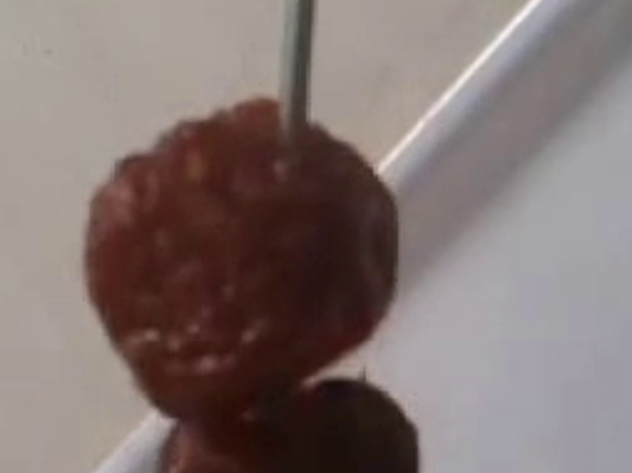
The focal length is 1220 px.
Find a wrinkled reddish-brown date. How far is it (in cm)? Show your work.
Pixel: (242, 247)
Edges: (109, 332), (372, 171)
Span in pixels = √((372 − 109)² + (332 − 171)²) = 308 px
Actual span ≈ 2.7 cm
Depth = focal length × actual span ÷ span in pixels = 1220 × 2.7 ÷ 308 = 10.7 cm
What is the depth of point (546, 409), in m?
0.232
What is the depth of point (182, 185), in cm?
10.4
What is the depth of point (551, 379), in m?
0.231
